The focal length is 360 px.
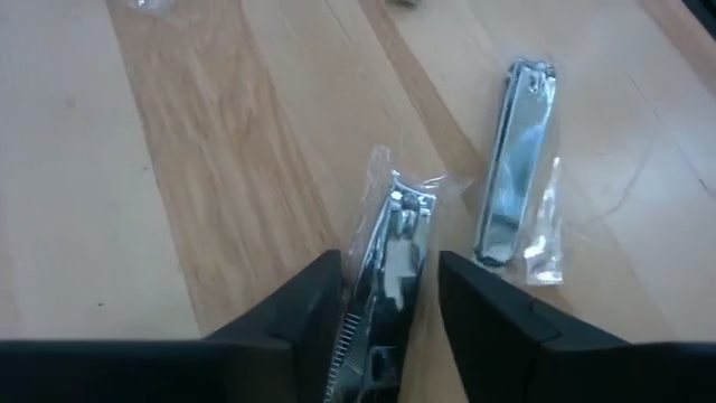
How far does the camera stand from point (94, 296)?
0.09m

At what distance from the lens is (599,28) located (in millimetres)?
134

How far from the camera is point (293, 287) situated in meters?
0.08

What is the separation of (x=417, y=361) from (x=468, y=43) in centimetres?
10.5

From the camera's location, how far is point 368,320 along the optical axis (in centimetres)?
8.7

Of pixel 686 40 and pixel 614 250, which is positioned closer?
pixel 614 250

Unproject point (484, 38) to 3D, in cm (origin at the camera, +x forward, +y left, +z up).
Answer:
(12.7, -4.4, 5.9)

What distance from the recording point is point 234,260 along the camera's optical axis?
0.323 ft

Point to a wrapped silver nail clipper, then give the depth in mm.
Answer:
[392,252], 91 mm

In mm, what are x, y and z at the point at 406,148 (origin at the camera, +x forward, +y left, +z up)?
(112, -14, 17)

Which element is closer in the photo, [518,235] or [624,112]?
[518,235]

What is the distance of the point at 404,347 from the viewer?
8.8 cm

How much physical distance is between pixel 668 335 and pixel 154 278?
0.15 metres

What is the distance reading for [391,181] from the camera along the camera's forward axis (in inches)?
4.19

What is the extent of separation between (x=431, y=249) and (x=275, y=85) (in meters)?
0.07

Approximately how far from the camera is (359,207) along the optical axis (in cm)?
10.2

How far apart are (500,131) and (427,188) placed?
31 millimetres
